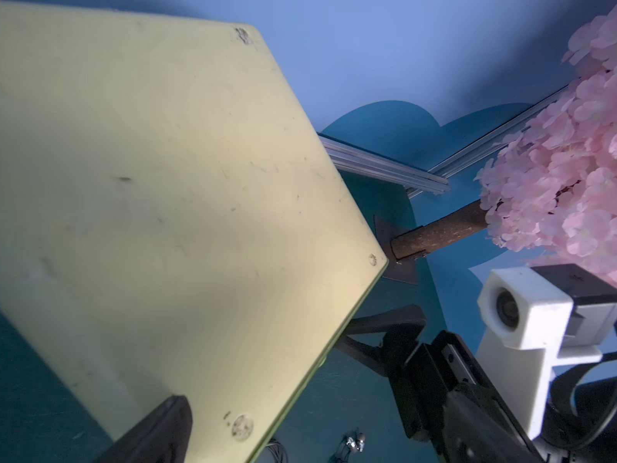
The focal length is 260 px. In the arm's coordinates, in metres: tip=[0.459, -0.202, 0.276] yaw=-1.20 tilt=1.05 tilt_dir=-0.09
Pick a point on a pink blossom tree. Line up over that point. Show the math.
Pink blossom tree: at (588, 182)
Where the gripper would land: (268, 387)
Error right in the image ≈ 0.355 m
Error up in the image ≈ 0.203 m
Image right, in the arm's axes = (cos(yaw), sin(yaw)) = (cos(-1.20), sin(-1.20)) = (0.362, -0.932)
Image up, in the arm's axes = (-sin(yaw), cos(yaw)) = (0.932, 0.362)
Move = error right * image right + error up * image up = 0.355 * (0.362, -0.932) + 0.203 * (0.932, 0.362) = (0.318, -0.257) m
New position = tip + move = (0.459, -0.202) + (0.318, -0.257) = (0.777, -0.459) m
Distance to move = sqrt(0.318^2 + (-0.257)^2) = 0.409 m
Already lined up (within 0.02 m)? 0.409 >= 0.02, so no
